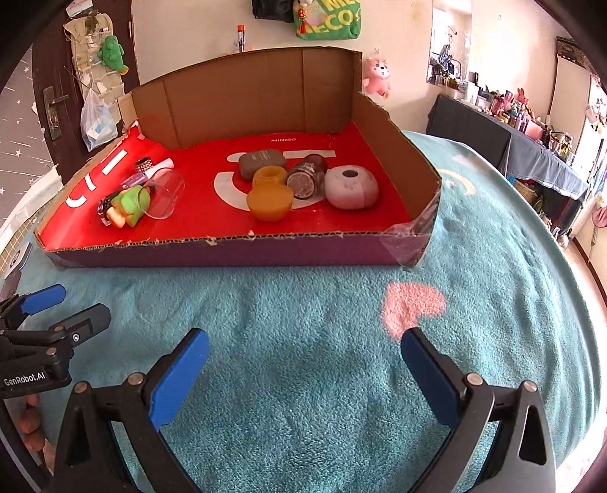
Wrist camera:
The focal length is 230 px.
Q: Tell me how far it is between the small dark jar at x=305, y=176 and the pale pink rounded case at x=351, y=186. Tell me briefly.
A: I get 3.8 centimeters.
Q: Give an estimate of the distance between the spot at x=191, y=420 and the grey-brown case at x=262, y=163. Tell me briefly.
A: Looks like 22.1 centimeters.
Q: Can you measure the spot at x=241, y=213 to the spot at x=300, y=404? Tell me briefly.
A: Around 15.3 centimeters.
